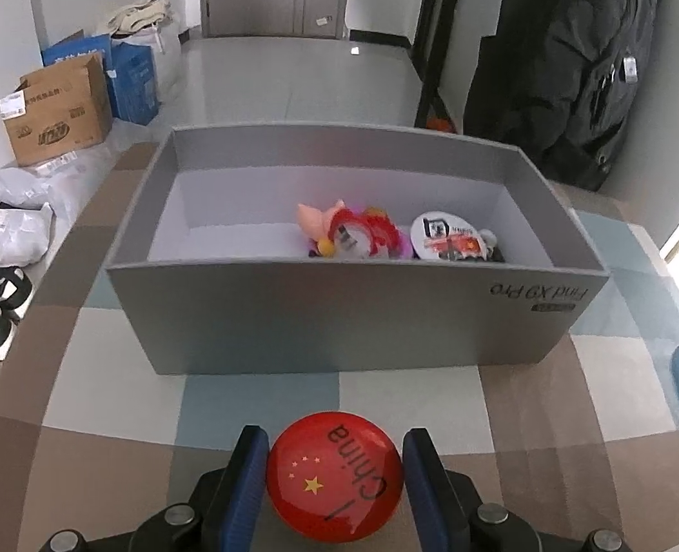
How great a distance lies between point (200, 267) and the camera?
10.9 centimetres

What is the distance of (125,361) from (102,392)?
0.017 m

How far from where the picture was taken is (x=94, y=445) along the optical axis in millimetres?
121

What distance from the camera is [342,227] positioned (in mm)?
173

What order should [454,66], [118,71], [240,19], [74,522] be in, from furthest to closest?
1. [240,19]
2. [454,66]
3. [118,71]
4. [74,522]

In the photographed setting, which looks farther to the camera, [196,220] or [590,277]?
[196,220]

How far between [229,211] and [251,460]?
144 mm

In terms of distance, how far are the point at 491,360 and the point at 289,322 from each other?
0.094 metres

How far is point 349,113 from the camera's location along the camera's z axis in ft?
4.306

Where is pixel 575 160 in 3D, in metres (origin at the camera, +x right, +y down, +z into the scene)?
(0.281, -0.150, 0.407)

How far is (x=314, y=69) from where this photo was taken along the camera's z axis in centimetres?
163.6

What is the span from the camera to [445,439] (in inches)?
5.59

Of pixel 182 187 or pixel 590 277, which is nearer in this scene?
pixel 590 277

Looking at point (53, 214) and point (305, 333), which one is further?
point (53, 214)

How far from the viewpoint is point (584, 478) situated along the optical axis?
0.132m

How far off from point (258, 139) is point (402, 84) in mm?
1680

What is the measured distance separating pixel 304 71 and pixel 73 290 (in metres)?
1.712

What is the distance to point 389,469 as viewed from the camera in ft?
0.335

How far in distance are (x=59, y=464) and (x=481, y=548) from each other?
14.9cm

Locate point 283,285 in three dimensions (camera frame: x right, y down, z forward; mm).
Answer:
(-17, 3, 118)

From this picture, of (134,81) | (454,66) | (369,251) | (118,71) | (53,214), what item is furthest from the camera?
(454,66)

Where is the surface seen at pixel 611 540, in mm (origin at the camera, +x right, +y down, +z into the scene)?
(57, 51, 53)

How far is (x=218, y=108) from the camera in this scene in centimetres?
127.5
